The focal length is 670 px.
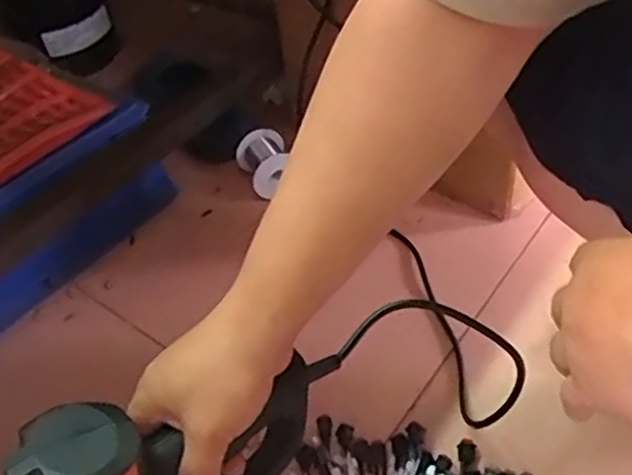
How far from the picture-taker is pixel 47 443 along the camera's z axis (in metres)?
0.359

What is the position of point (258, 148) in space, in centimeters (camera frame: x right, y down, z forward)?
(-7.5, -11.7, 86.4)

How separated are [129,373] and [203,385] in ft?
1.291

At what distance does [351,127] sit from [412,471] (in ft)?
1.134

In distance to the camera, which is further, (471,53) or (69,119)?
(69,119)

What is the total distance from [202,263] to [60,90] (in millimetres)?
261

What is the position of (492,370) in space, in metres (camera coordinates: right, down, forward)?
(0.172, 0.129, 0.653)

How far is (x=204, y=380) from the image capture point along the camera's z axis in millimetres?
380

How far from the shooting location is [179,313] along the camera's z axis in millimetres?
807

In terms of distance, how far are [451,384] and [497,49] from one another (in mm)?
386

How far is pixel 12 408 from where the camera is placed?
696mm

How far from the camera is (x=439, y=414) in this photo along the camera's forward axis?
63.2 centimetres

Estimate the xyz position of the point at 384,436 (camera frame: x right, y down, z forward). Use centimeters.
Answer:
(6.4, 18.4, 62.7)

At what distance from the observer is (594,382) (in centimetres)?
31.4

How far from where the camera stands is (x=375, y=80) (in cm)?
35.5

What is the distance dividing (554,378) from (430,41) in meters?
0.397

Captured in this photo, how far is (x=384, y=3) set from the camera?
1.156 feet

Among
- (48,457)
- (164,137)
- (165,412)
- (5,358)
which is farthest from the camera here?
(164,137)

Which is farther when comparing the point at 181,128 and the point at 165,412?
the point at 181,128

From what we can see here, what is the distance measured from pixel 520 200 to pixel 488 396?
258mm

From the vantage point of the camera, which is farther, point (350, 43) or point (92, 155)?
point (92, 155)

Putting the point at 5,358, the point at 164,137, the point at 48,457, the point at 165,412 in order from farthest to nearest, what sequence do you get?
the point at 164,137 > the point at 5,358 > the point at 165,412 > the point at 48,457

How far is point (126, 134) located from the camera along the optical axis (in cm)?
77.7
